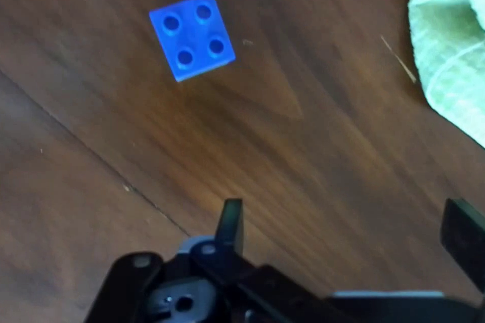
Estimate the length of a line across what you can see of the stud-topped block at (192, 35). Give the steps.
Actual span ≈ 3.2 cm
Edge pixels: (161, 47), (224, 24)
Span in pixels = √((224 − 161)² + (47 − 24)²) = 67 px
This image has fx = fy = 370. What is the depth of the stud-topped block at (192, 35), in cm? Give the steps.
Depth = focal length × actual span ÷ span in pixels = 370 × 3.2 ÷ 67 = 17.7 cm
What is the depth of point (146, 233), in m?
0.236
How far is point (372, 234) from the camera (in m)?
0.272
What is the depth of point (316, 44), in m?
0.234
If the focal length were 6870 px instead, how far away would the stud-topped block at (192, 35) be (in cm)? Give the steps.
Depth = focal length × actual span ÷ span in pixels = 6870 × 3.2 ÷ 67 = 328.1 cm
